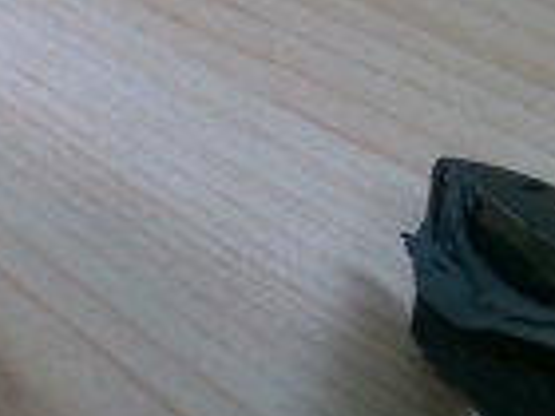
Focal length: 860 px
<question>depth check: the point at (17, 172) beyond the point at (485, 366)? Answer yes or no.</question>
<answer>Yes</answer>
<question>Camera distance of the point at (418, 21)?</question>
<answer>14 centimetres</answer>
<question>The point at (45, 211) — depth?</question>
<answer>11 centimetres</answer>
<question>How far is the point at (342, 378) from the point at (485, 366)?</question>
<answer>3 centimetres</answer>
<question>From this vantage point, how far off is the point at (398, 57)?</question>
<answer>13 centimetres</answer>
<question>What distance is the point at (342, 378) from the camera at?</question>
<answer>11 centimetres</answer>
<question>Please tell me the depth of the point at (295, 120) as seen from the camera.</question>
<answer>12 centimetres</answer>
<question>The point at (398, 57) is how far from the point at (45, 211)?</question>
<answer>6 centimetres</answer>
